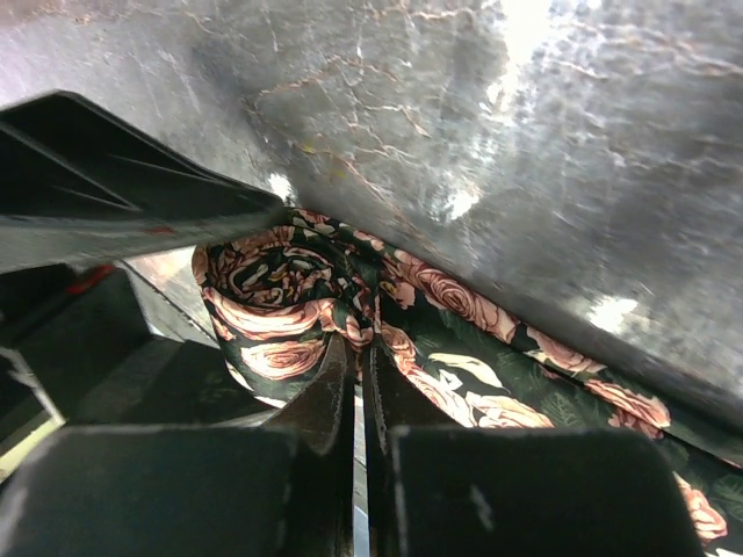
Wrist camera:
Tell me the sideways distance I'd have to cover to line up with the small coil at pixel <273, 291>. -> 2.7 cm to the left
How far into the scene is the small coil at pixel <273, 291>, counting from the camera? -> 14.0 cm
